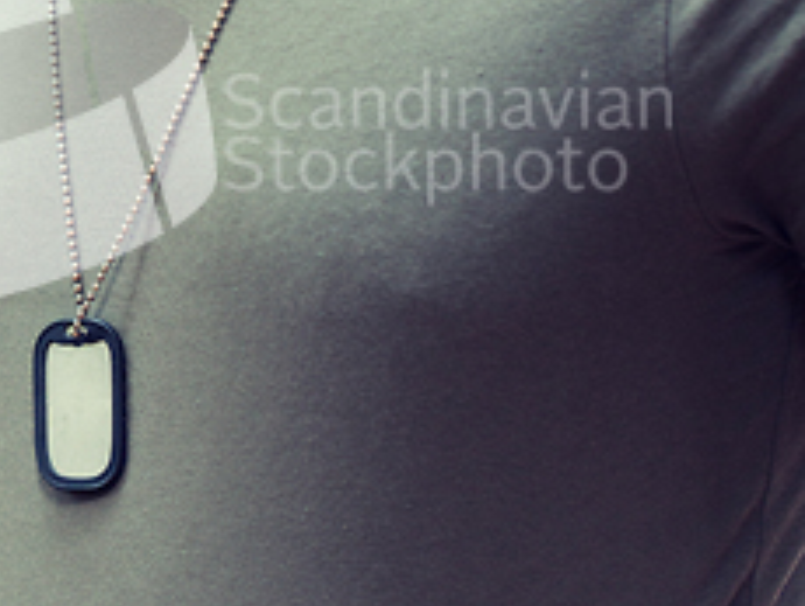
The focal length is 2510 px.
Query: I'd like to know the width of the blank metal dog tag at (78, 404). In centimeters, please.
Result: About 3 centimeters.
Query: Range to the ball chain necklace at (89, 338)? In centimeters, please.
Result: About 80 centimeters.
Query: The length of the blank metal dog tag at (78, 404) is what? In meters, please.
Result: About 0.05 meters.
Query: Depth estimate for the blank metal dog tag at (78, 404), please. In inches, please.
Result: About 31 inches.
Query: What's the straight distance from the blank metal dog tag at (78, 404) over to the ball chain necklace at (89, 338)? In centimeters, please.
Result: About 2 centimeters.
